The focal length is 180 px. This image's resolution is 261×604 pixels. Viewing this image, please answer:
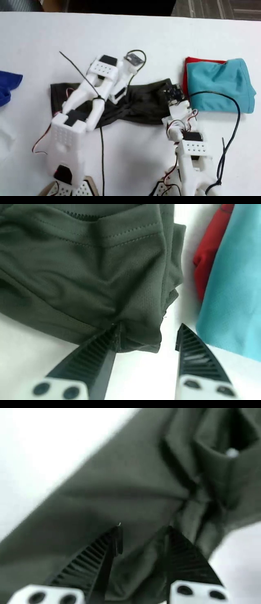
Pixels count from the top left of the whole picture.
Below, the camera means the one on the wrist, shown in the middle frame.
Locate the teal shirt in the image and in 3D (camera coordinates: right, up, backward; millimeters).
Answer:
[236, 286], at (69, 11, -125)

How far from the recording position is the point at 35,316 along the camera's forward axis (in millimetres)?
125

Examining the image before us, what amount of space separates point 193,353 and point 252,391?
0.355 feet

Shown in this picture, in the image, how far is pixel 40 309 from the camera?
12.5cm

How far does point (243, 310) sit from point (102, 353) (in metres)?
0.095

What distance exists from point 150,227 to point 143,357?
0.314 feet

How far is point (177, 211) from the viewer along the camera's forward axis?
6.56 inches

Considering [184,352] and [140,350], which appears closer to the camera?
[184,352]

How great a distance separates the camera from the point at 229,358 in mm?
158

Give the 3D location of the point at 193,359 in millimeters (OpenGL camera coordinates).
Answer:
(30, -29, -92)

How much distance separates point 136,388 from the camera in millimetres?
139

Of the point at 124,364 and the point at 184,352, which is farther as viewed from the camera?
the point at 124,364

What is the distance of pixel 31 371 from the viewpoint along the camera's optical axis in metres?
0.126

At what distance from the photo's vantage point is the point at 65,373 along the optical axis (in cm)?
8.1

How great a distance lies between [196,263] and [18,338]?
145 mm

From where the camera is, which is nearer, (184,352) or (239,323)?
(184,352)

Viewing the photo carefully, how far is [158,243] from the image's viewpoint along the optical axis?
0.419 feet

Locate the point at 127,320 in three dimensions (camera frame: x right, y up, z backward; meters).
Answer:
(-0.005, -0.013, -0.129)
